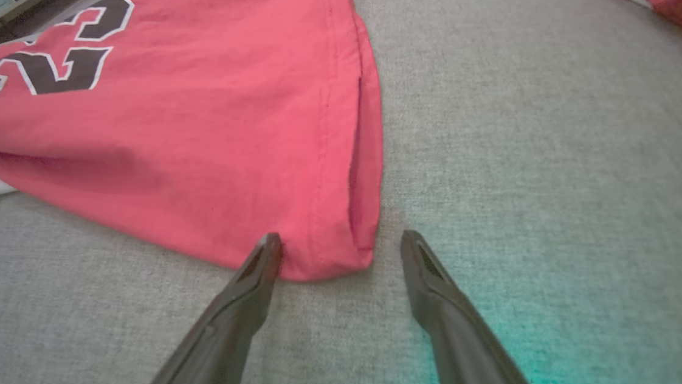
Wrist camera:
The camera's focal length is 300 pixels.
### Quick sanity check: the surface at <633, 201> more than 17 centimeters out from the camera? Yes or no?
no

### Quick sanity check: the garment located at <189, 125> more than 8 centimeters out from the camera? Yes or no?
yes

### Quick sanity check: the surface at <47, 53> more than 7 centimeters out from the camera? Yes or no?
yes

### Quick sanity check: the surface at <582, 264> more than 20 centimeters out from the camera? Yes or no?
no

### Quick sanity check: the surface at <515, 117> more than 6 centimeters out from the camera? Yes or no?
yes

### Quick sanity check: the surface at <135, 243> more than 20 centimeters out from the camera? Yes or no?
no

